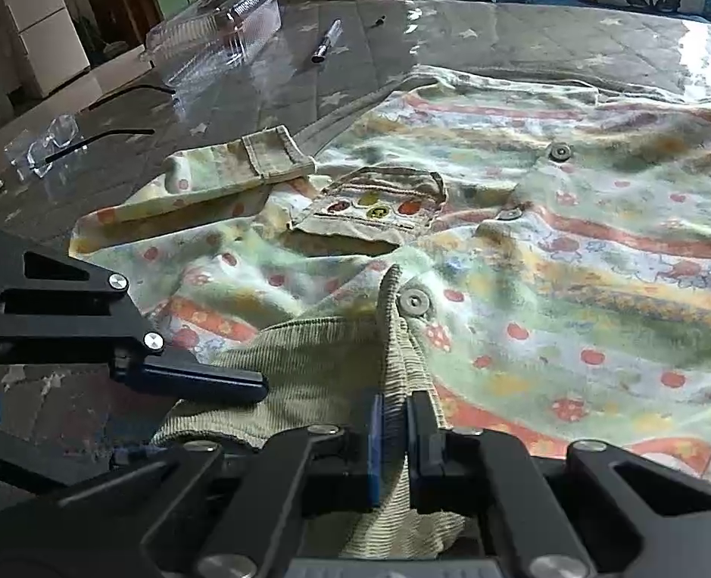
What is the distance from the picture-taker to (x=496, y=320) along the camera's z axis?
0.235 meters

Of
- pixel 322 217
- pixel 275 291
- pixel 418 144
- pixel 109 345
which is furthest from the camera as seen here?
pixel 418 144

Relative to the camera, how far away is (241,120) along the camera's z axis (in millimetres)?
487

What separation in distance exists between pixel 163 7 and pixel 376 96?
13.667 feet

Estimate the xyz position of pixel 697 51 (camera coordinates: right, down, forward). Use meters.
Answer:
(0.302, -0.210, 0.401)

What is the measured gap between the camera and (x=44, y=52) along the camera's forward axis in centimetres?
375.0

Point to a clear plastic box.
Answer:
[214, 21]

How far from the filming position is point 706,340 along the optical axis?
19.2 centimetres

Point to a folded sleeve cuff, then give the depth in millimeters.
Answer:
[256, 157], 402 millimeters

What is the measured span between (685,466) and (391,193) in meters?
0.233

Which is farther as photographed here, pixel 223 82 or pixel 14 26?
pixel 14 26

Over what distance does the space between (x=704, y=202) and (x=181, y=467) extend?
0.286 meters

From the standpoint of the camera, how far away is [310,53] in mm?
585

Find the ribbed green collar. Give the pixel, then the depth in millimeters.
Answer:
(316,373), 226 millimeters

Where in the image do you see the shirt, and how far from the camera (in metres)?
(581, 275), 0.246 metres

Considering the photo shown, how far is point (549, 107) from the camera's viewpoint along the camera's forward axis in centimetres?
37.8

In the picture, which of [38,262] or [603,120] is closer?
[38,262]

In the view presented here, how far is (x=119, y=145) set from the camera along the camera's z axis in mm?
534

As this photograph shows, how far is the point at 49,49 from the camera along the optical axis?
3772 millimetres

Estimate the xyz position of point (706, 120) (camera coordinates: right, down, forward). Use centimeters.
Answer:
(22.1, -10.6, 29.5)

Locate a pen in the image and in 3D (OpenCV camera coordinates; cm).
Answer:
(328,40), at (-3.3, -27.7, 58.9)

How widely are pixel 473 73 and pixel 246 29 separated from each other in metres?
0.299

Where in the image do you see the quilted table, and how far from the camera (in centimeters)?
[544, 36], 48.3 centimeters
